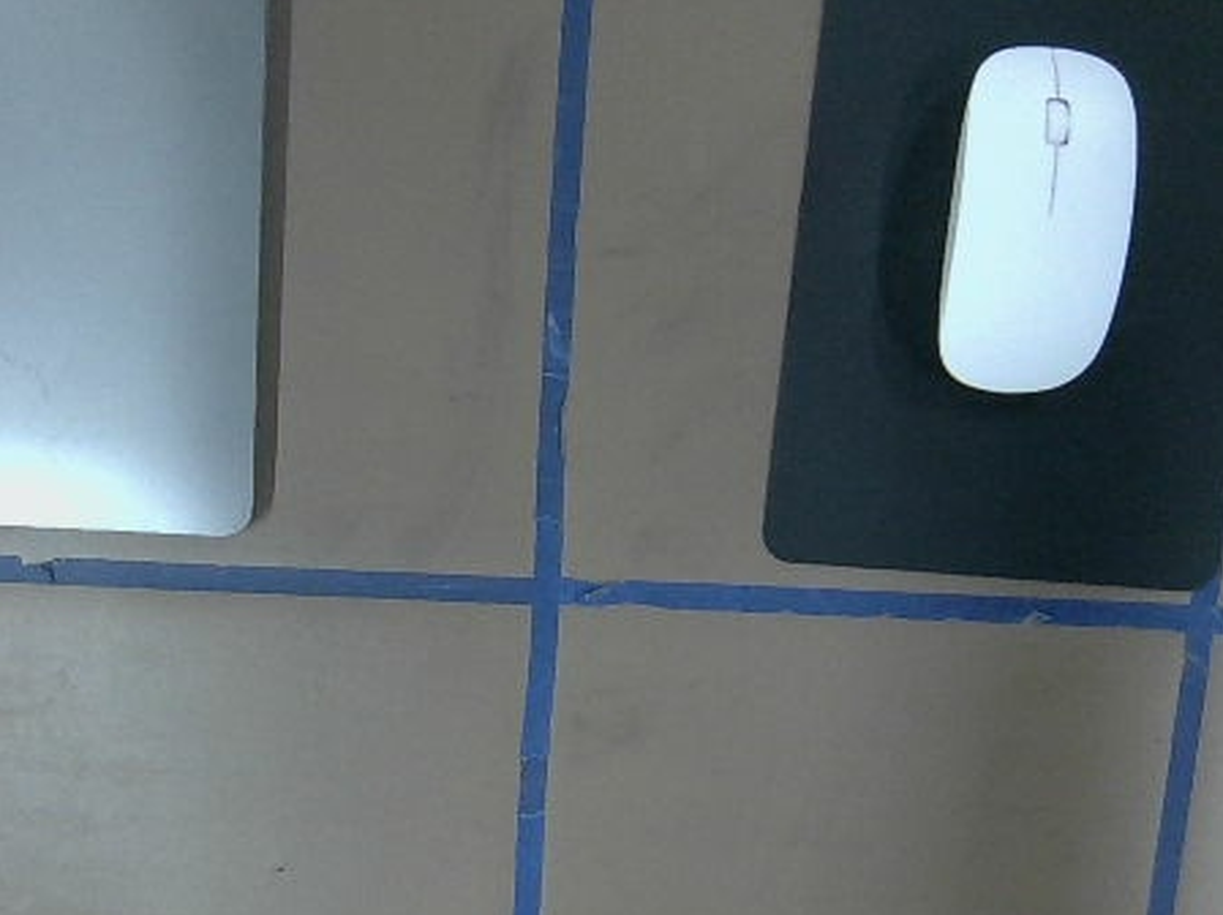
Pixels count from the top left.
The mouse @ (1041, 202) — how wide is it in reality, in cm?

Probably around 5.9 cm.

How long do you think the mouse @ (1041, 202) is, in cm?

Somewhere around 11.2 cm.

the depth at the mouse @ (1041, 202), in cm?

Roughly 41.3 cm from the viewpoint.

